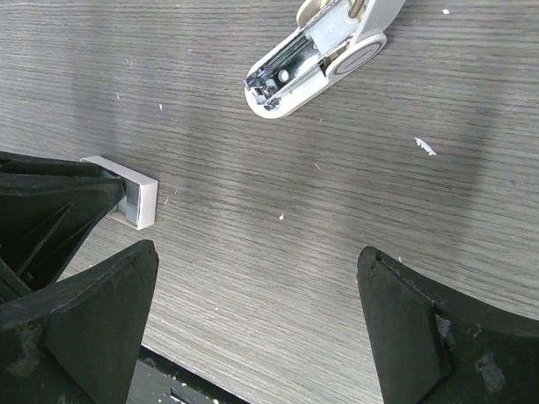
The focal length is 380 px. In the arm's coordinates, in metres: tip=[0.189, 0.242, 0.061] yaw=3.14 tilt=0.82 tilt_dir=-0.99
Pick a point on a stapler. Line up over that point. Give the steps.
Stapler: at (336, 39)
Where the gripper would land: (305, 226)
Offset right in the image ~ 0.020 m
Offset up in the image ~ 0.082 m
Image right, in the arm's axes = (cos(yaw), sin(yaw)) = (cos(3.14), sin(3.14)) = (-1.000, 0.002)
Image up, in the arm's axes = (-sin(yaw), cos(yaw)) = (-0.002, -1.000)
Move = offset right * image right + offset up * image up = 0.020 * (-1.000, 0.002) + 0.082 * (-0.002, -1.000) = (-0.020, -0.082) m
Target = tip + move = (0.189, 0.242) + (-0.020, -0.082) = (0.169, 0.160) m
Length of the move = sqrt((-0.020)**2 + (-0.082)**2) = 0.084 m
Already lined up (within 0.02 m)? 0.084 >= 0.02, so no
